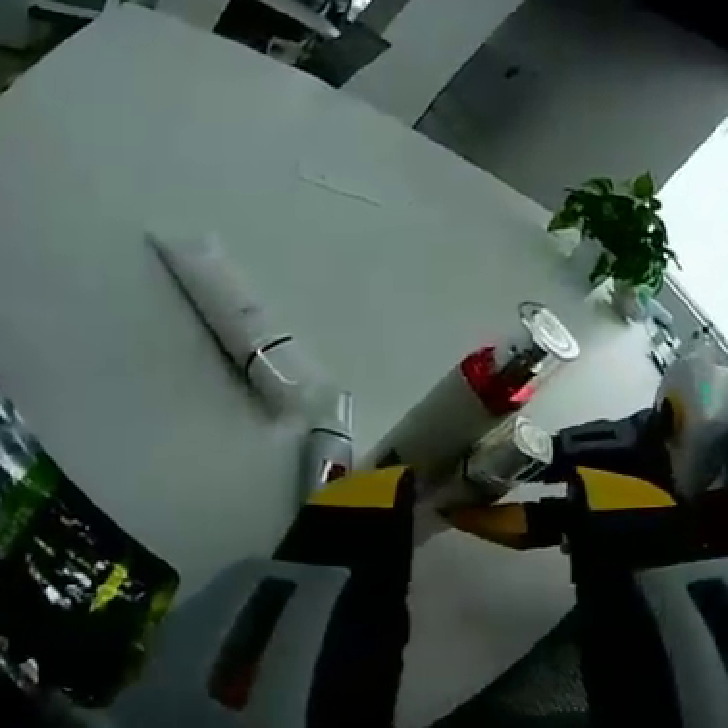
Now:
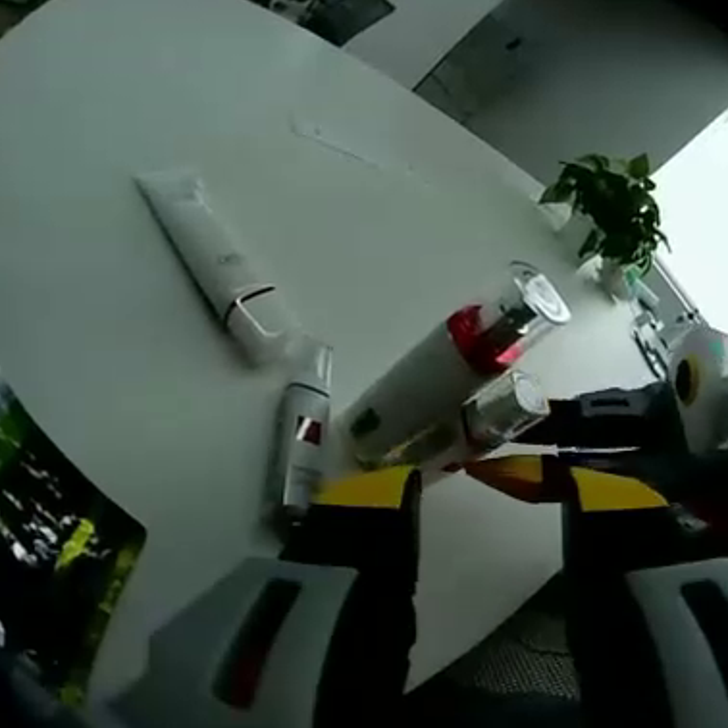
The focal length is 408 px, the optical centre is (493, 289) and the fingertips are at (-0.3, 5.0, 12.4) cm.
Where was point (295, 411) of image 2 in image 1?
[319, 455]
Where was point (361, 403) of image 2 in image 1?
[383, 444]
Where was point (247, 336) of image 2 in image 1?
[268, 385]
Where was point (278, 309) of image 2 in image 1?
[296, 357]
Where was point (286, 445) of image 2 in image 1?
[311, 489]
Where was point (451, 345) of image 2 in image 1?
[467, 387]
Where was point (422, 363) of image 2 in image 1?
[441, 404]
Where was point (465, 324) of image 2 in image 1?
[478, 366]
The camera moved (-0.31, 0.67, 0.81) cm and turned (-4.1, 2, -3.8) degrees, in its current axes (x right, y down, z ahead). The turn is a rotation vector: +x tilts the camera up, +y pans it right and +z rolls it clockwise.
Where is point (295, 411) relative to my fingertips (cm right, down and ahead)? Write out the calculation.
Match in image 1: (319, 455)
Lens distortion: too large to triangulate
Estimated depth ≈ 20.4 cm
Right of the camera ≈ -11.2 cm
Down from the camera ≈ 6.9 cm
Offset = (right, down, depth) − fingertips = (-11.2, 6.9, 20.4) − (-0.3, 5.0, 12.4) = (-10.9, 1.9, 8.0) cm
Between the fingers? no
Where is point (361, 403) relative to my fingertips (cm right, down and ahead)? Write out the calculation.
Match in image 1: (383, 444)
Lens distortion: too large to triangulate
Estimated depth ≈ 24.1 cm
Right of the camera ≈ -8.3 cm
Down from the camera ≈ 7.2 cm
Offset = (right, down, depth) − fingertips = (-8.3, 7.2, 24.1) − (-0.3, 5.0, 12.4) = (-8.0, 2.2, 11.7) cm
Between the fingers? no
